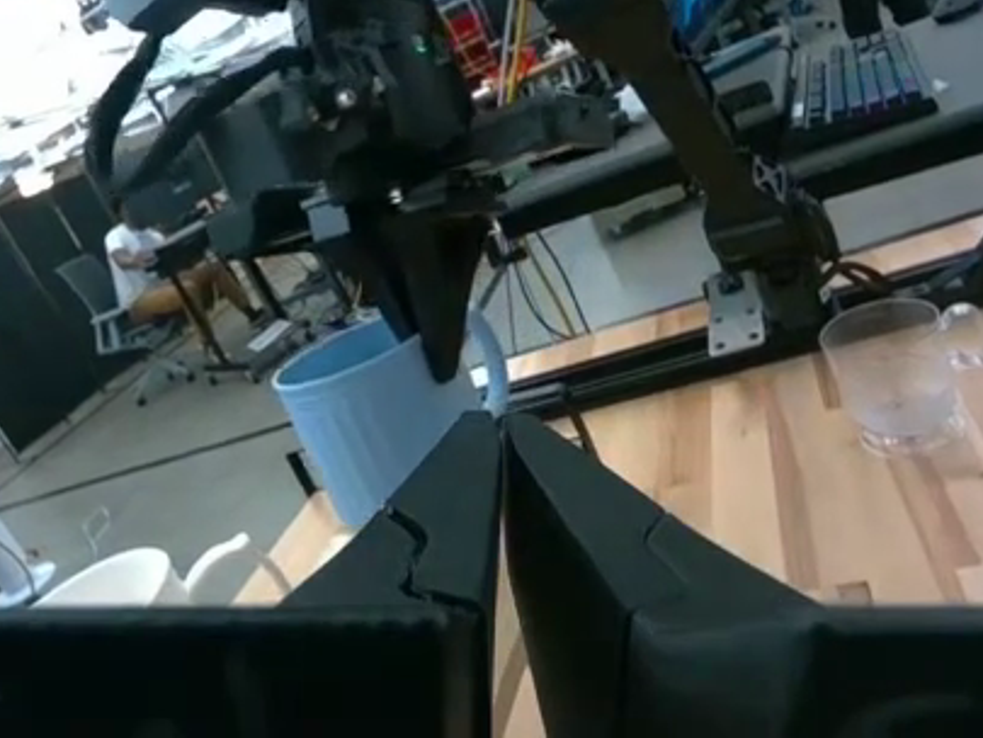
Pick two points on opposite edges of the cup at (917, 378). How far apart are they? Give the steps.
Physical span ≈ 11.0 cm
Endpoints: (892, 300), (939, 443)
Span in the image = √((939 − 892)² + (443 − 300)²) = 151 px
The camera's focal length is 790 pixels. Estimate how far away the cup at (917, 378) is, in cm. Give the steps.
Depth = focal length × physical span ÷ span in the image = 790 × 11.0 ÷ 151 = 57.5 cm
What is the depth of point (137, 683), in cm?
3.5
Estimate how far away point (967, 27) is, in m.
1.174
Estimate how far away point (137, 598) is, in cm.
29.6
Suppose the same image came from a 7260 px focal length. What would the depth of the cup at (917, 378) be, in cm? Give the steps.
Depth = focal length × physical span ÷ span in the image = 7260 × 11.0 ÷ 151 = 528.9 cm
